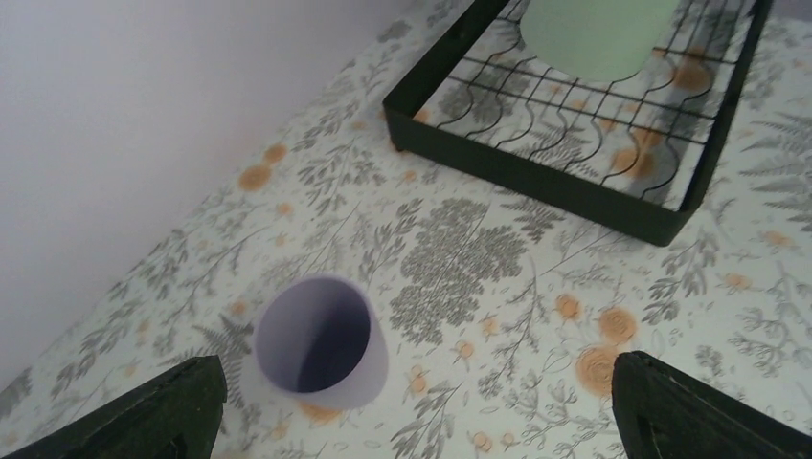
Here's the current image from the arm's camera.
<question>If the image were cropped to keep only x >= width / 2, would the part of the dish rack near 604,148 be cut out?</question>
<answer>no</answer>
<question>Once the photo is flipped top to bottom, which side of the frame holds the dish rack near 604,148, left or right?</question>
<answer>right</answer>
